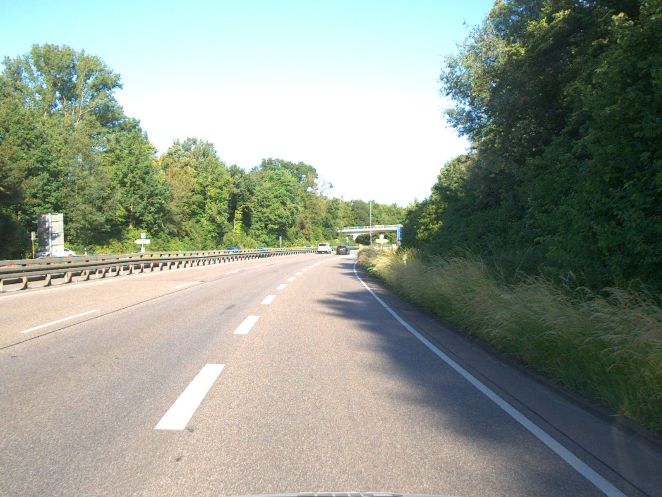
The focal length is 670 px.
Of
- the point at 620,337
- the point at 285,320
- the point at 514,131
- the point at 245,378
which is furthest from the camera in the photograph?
the point at 514,131

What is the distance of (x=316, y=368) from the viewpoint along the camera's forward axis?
338 inches

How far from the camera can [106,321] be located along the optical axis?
13292mm

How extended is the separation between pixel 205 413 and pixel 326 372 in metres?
2.40

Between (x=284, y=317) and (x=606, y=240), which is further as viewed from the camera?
(x=284, y=317)

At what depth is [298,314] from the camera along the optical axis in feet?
49.6

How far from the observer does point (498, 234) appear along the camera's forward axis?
88.0 ft

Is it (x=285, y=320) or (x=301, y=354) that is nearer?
(x=301, y=354)

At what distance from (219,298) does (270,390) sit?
12.2 meters

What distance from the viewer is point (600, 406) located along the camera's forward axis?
647 cm

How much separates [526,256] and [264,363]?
1236 cm

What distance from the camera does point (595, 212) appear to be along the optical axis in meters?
13.6

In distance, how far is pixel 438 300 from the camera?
556 inches

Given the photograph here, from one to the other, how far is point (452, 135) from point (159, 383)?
24846mm

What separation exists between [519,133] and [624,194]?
1241 centimetres

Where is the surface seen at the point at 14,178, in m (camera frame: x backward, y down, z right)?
(-46.11, -4.64, -22.08)

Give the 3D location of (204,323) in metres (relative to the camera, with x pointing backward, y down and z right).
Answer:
(-13.12, 1.41, -2.50)

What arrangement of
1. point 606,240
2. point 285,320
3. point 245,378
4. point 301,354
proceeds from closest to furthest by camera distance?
1. point 245,378
2. point 301,354
3. point 606,240
4. point 285,320

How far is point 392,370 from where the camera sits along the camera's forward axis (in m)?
8.47

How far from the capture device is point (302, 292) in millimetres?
22450

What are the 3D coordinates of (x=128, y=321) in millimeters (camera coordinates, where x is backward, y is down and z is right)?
(-13463, 1407, -4105)

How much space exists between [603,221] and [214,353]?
9257 millimetres

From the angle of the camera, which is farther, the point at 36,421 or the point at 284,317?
the point at 284,317
